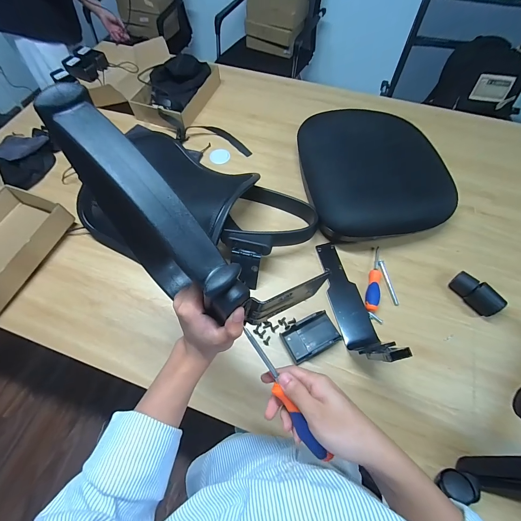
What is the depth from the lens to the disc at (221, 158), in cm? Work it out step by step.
Opposite edges: (209, 157), (230, 157)
Physical span parallel to the image plane ≈ 7.1 cm
Span in pixels = 230 − 209 = 21 px
Focal length ≈ 280 px
Depth = focal length × physical span ÷ span in pixels = 280 × 7.1 ÷ 21 = 94.7 cm
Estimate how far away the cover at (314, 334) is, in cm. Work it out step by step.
Opposite edges: (286, 350), (333, 323)
Physical span parallel to the image plane ≈ 12.2 cm
Span in pixels = √((333 − 286)² + (350 − 323)²) = 54 px
Depth = focal length × physical span ÷ span in pixels = 280 × 12.2 ÷ 54 = 63.3 cm
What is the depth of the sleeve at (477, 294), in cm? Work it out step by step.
Opposite edges: (456, 274), (498, 312)
Physical span parallel to the image plane ≈ 13.3 cm
Span in pixels = √((498 − 456)² + (312 − 274)²) = 57 px
Depth = focal length × physical span ÷ span in pixels = 280 × 13.3 ÷ 57 = 65.3 cm
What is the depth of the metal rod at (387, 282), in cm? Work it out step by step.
Opposite edges: (379, 259), (396, 306)
Physical span parallel to the image plane ≈ 12.6 cm
Span in pixels = √((396 − 379)² + (306 − 259)²) = 50 px
Depth = focal length × physical span ÷ span in pixels = 280 × 12.6 ÷ 50 = 70.6 cm
